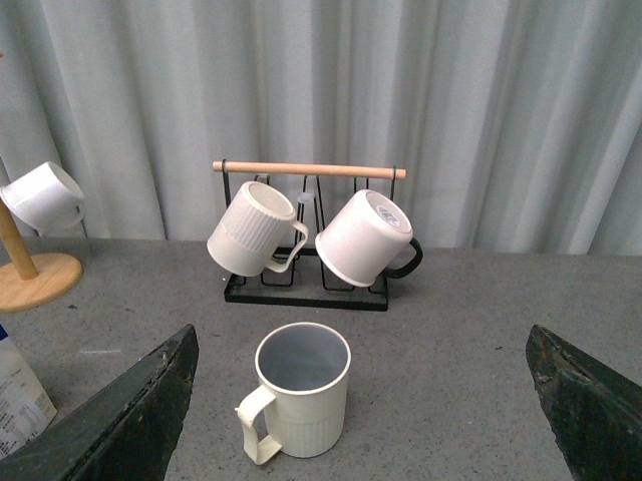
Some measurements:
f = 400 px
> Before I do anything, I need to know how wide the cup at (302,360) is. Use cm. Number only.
7.7
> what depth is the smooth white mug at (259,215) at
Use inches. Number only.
18.2
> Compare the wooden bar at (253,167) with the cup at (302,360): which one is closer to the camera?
cup
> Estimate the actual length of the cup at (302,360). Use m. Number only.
0.118
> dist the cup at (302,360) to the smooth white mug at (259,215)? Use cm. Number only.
16.9
